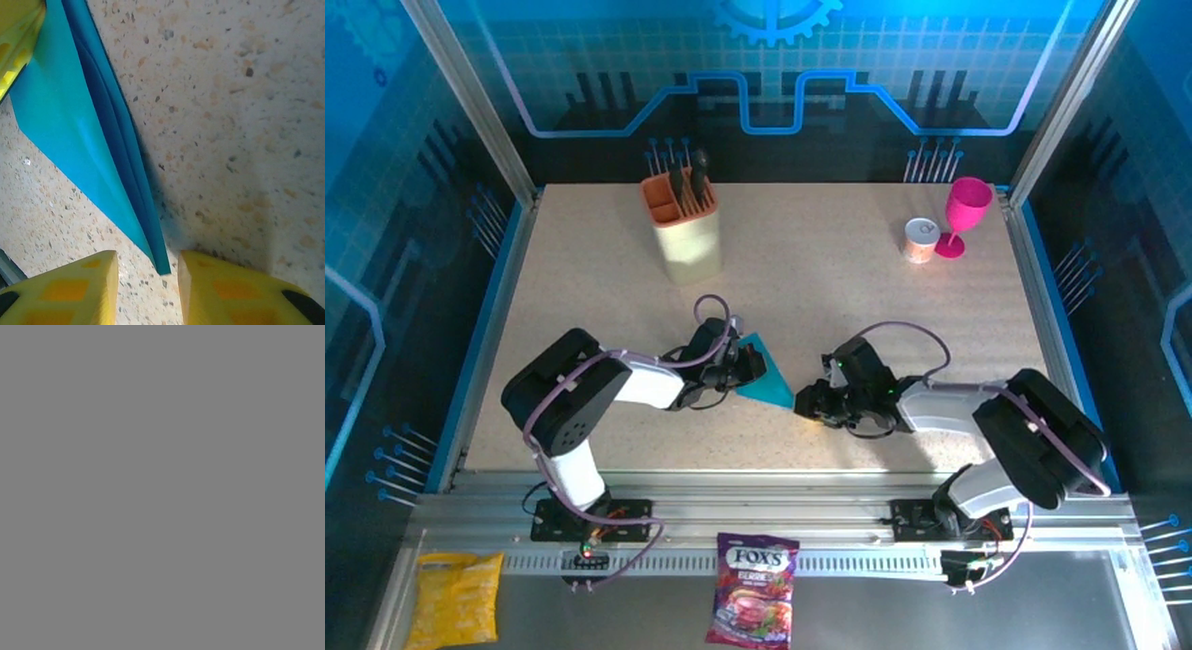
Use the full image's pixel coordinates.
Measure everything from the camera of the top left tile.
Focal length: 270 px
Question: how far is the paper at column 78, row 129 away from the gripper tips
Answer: about 2.4 inches

